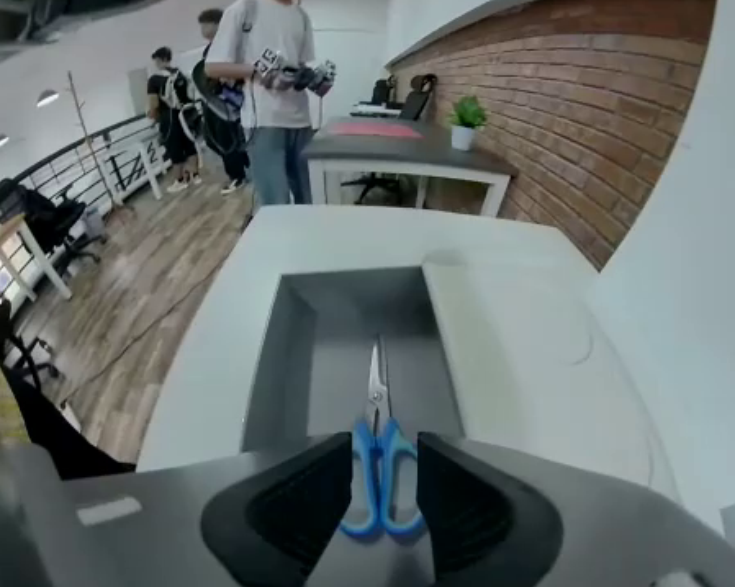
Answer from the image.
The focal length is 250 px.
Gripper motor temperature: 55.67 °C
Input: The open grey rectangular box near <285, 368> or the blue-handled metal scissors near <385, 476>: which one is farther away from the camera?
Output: the open grey rectangular box
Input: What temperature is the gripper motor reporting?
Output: The gripper motor is reporting 55.67 °C.
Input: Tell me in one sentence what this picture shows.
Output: A gripper is positioned at the blue handles of a pair of scissors, with an open grey box on a white table and a few people standing in the room behind.
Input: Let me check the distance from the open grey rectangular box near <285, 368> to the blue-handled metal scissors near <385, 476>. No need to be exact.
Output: 12 cm
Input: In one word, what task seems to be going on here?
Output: Grasping
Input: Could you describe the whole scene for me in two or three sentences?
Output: In the foreground, two black gripper fingers are on either side of blue-handled scissors, whose blades point into an open grey box on a white table. Beyond it is a dark-topped table with a potted green plant and a flat pinkish-red item, next to a brick wall. Three people stand on the wood-look floor toward the back, one of them holding a device in both hands.
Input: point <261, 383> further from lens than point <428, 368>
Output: no
